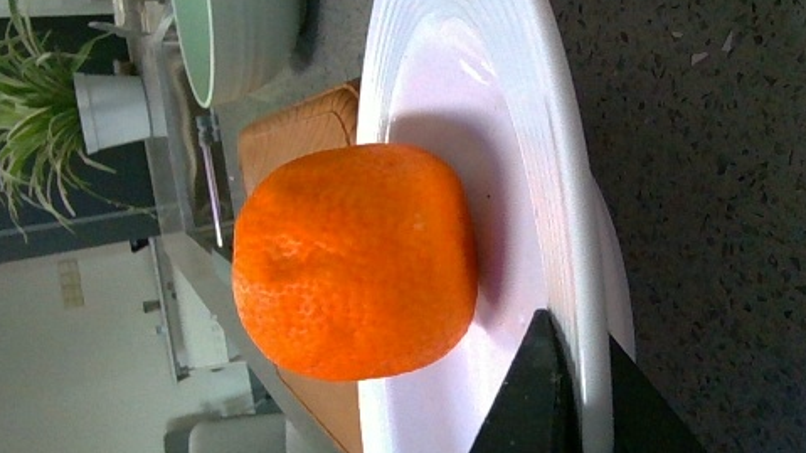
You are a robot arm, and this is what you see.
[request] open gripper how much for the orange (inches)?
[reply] around 2.4 inches
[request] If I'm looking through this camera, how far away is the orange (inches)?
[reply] around 6.2 inches
